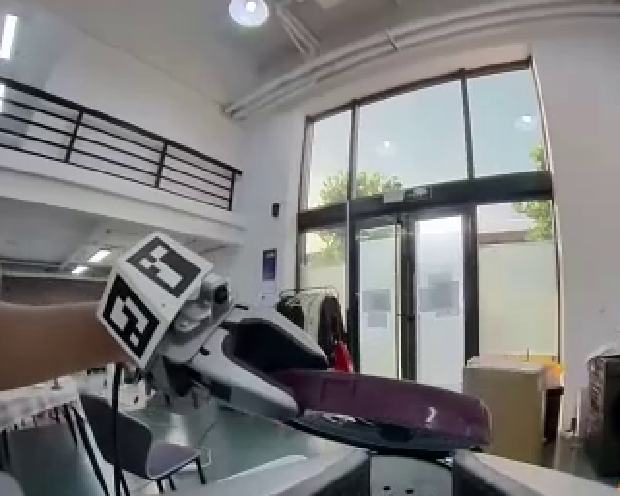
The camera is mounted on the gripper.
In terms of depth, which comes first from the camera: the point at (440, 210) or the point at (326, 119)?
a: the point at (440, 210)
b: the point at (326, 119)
a
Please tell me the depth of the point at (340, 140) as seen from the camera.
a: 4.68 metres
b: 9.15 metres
a
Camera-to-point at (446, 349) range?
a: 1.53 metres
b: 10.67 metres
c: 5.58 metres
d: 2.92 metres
d
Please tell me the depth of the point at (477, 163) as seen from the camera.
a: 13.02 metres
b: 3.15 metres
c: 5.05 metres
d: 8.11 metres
b
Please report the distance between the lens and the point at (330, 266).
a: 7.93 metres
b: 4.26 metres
b
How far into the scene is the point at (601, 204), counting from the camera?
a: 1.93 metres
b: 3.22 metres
a
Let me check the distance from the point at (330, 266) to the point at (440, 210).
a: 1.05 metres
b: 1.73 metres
b
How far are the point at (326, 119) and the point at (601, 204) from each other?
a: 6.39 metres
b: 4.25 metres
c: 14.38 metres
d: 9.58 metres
b
